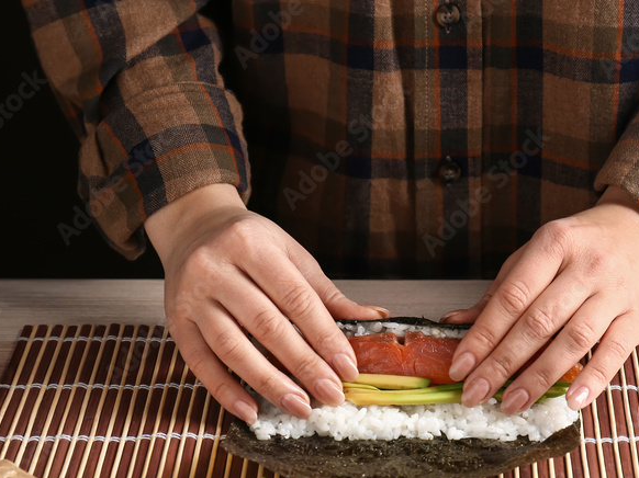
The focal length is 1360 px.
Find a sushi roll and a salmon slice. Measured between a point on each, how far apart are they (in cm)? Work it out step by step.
Sushi roll: pixel (405, 420), depth ≈ 72.8 cm
Salmon slice: pixel (415, 356), depth ≈ 74.9 cm
Difference across the image ≈ 3.5 cm
Depth difference = 74.9 − 72.8 = 2.1 cm
Distance = √(difference across the image² + depth difference²) = √(3.5² + 2.1²) = 4.1 cm
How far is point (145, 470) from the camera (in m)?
0.720
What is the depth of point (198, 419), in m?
0.759
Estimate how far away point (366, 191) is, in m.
0.876
